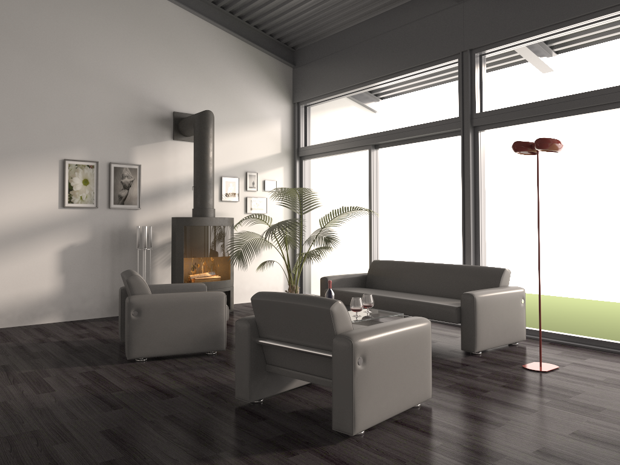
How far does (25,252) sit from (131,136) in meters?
1.89

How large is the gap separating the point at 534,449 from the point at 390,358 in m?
0.83

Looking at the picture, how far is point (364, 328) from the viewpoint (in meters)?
2.98

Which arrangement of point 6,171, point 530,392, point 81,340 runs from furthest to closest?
point 6,171 > point 81,340 > point 530,392

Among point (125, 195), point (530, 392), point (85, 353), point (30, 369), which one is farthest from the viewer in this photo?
point (125, 195)

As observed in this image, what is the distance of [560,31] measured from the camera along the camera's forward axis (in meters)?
5.24

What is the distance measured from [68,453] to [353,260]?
6.89 m

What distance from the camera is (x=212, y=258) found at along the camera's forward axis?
22.9 feet

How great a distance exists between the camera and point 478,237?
19.4 ft

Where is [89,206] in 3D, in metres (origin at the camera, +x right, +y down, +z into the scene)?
(-2.68, -0.07, 6.54)

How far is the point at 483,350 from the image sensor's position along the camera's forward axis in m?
4.80

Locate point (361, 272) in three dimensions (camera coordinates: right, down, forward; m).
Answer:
(0.89, 1.05, 9.34)

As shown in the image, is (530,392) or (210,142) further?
(210,142)

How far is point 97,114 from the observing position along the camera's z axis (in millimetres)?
6634

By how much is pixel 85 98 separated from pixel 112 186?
112 cm

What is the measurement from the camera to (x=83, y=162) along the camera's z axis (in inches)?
256

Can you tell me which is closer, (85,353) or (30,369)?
(30,369)

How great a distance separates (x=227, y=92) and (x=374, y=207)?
2.70 metres

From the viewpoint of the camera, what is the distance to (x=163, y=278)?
7117 mm

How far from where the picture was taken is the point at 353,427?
2767 mm

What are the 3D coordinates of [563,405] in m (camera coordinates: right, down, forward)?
(1.57, 1.20, 3.33)

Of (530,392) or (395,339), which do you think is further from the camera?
(530,392)

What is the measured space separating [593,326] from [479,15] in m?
3.66
